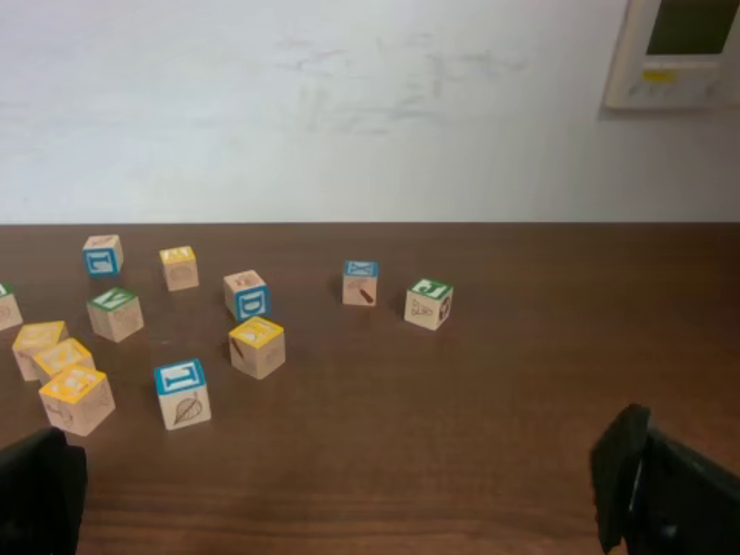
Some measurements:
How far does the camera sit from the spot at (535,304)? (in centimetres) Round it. 48 cm
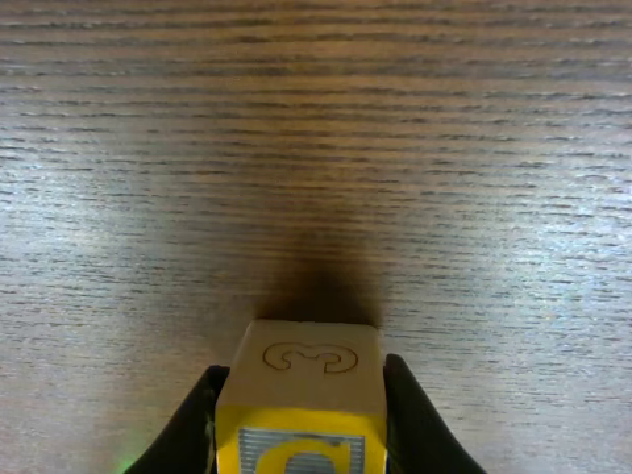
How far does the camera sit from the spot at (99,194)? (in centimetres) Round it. 8 cm
